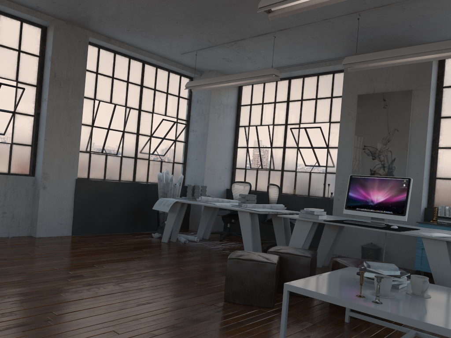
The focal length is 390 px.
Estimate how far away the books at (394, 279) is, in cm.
268.1
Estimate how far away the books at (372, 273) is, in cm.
267.1
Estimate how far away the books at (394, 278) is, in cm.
267.9
